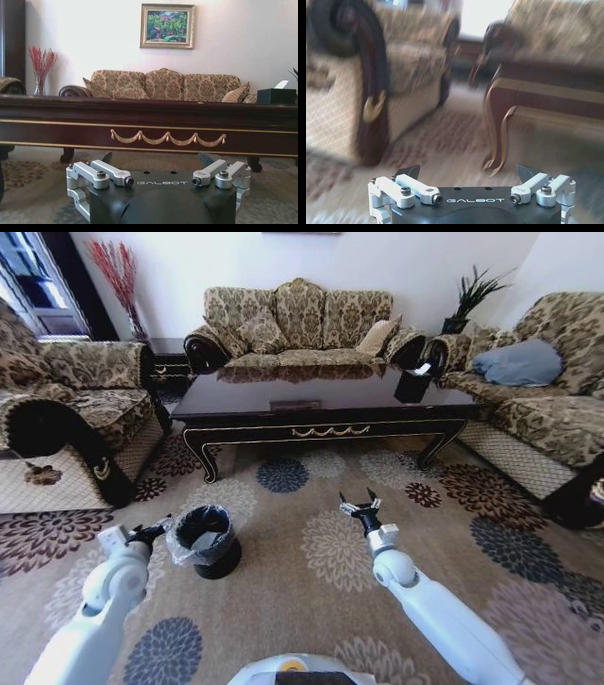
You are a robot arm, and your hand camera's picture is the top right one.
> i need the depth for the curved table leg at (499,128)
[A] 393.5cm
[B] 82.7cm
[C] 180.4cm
B
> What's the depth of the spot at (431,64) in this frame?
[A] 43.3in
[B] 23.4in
A
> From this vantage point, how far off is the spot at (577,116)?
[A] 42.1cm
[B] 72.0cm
B
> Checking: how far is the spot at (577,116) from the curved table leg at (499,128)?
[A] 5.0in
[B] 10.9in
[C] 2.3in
B
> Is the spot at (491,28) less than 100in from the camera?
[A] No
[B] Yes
B
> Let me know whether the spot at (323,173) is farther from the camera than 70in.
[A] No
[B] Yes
A
